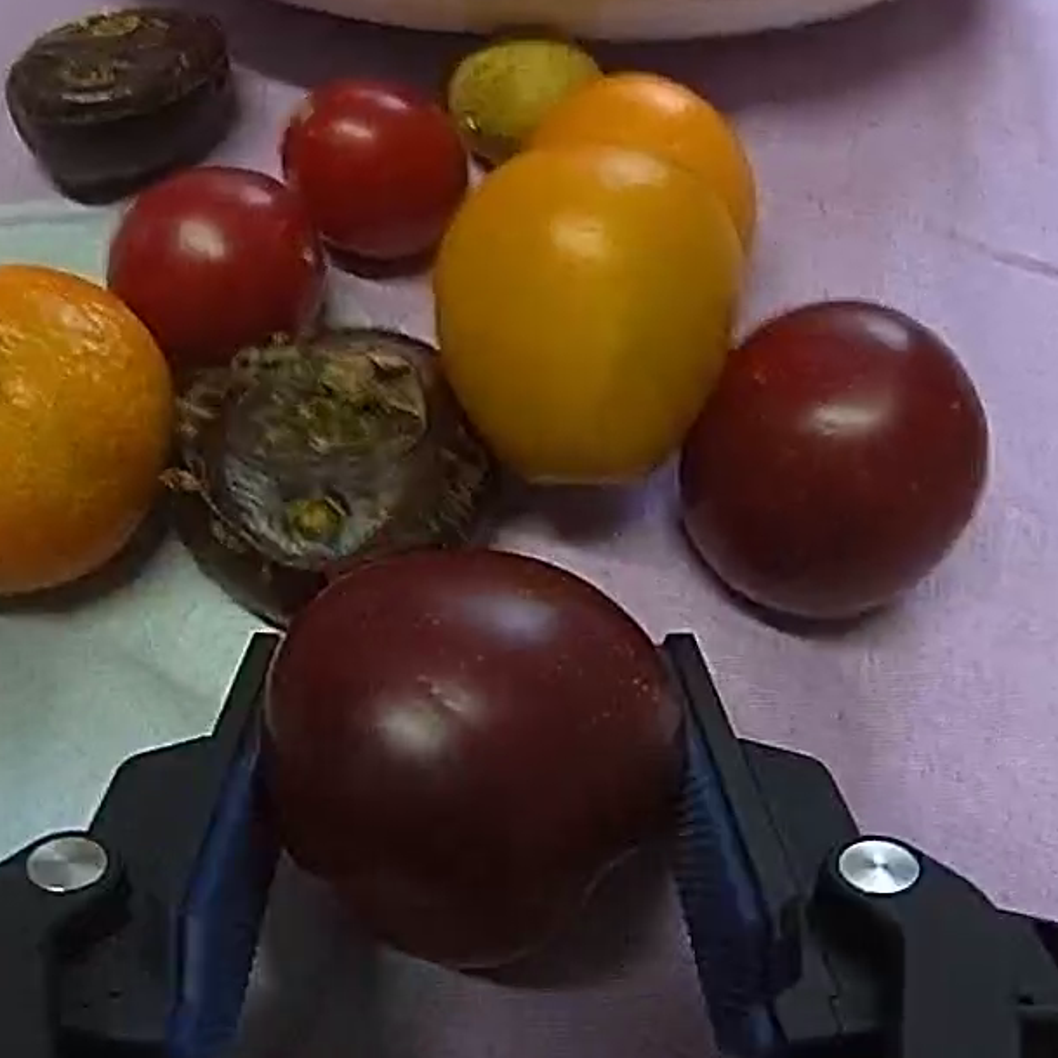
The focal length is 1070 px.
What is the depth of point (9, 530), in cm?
11.7
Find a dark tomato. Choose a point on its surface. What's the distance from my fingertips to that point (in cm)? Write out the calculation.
Where the fingertips would meet: at (486, 688), depth ~ 12.9 cm
Dark tomato: at (473, 749), depth ~ 8.9 cm
Ahead = object depth - fingertip depth = 8.9 - 12.9 = -4.0 cm
Right of the fingertips ~ -0.1 cm
Down from the fingertips ~ -0.6 cm
Distance = sqrt(ahead**2 + right**2 + down**2) = sqrt((-4.0)**2 + (-0.1)**2 + (-0.6)**2) = 4.0 cm
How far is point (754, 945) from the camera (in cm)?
7.4
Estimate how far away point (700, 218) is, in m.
0.120
